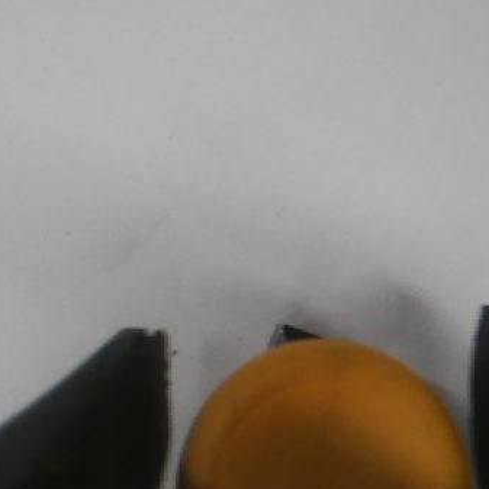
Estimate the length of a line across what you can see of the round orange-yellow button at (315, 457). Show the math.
Physical size: about 3.8 cm
Endpoints: (182, 457), (467, 457)
Apparent size = 467 - 182 = 285 px
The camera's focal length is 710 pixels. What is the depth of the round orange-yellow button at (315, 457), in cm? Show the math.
Distance = focal length * physical size / apparent size = 710 * 3.8 / 285 = 9.5 cm
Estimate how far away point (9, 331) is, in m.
0.166
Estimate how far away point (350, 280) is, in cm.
16.9
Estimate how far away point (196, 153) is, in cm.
17.4
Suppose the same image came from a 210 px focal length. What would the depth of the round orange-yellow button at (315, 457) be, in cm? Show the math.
Distance = focal length * physical size / apparent size = 210 * 3.8 / 285 = 2.8 cm
